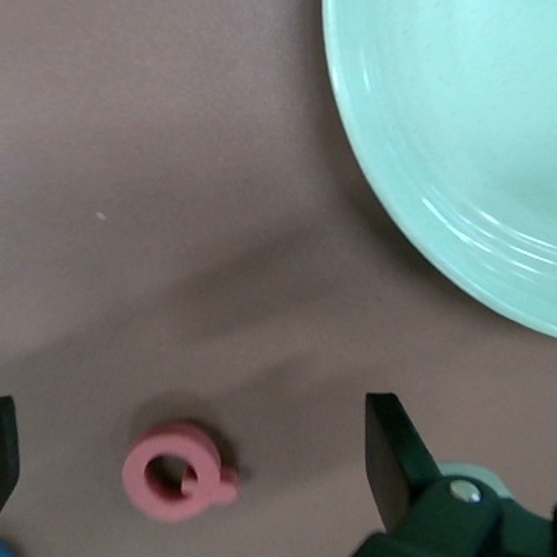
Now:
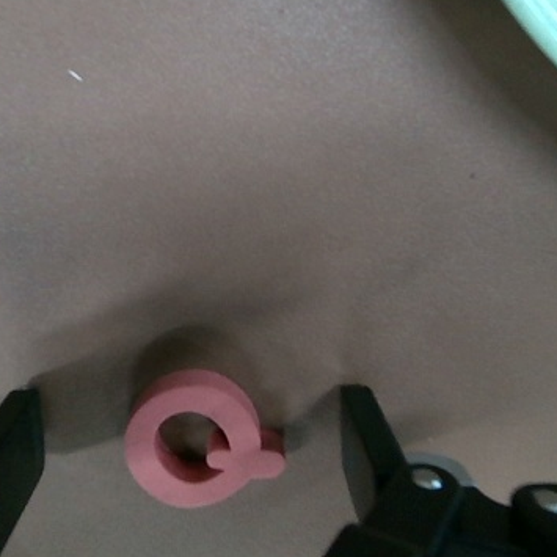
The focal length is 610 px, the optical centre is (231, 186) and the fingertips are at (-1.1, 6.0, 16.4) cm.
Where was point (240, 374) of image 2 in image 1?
[209, 427]
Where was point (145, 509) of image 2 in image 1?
[133, 518]
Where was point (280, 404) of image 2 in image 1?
[236, 450]
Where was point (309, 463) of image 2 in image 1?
[256, 493]
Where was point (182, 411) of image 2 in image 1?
[165, 451]
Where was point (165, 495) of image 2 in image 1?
[149, 509]
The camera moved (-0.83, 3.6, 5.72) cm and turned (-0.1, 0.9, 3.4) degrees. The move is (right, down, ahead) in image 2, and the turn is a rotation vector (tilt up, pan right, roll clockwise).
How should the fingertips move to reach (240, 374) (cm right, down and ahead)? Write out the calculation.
Same point in image 1: (209, 427)
Lens distortion: small
With the camera's turn undone = (209, 427) rotated by (0.1, -0.9, -3.4) degrees = (214, 427)
Disparity in y = 427 - 374 = 53 px
Pixels from centre = 427 - 186 = 241 px
Depth = (focal length × move down - pixels from centre × move ahead) / disparity = (610 × 3.6 - 241 × 5.72) / 53 = (2196 - 1378.52) / 53 = 817.48 / 53 = 15.4 cm
Right of the camera = (x - centre x) × depth / focal length = (240 - 231) × 15.4 / 610 = 0.2 cm
Down from the camera = (y - centre y) × depth / focal length = (374 - 186) × 15.4 / 610 = 4.7 cm
Offset = (right, down, depth) - fingertips = (0.2, 4.7, 15.4) - (-1.1, 6.0, 16.4) = (1.3, -1.3, -1.0) cm
Between the fingers? maybe
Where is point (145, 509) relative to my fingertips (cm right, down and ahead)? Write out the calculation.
Same point in image 1: (133, 518)
Lens distortion: small, but there's too little parallax to triangulate reliably
Depth ≈ 15.6 cm
Right of the camera = (x - centre x) × depth / focal length = (145 - 231) × 15.6 / 610 = -2.2 cm
Down from the camera = (y - centre y) × depth / focal length = (509 - 186) × 15.6 / 610 = 8.3 cm
Offset = (right, down, depth) - fingertips = (-2.2, 8.3, 15.6) - (-1.1, 6.0, 16.4) = (-1.1, 2.3, -0.8) cm
Between the fingers? no
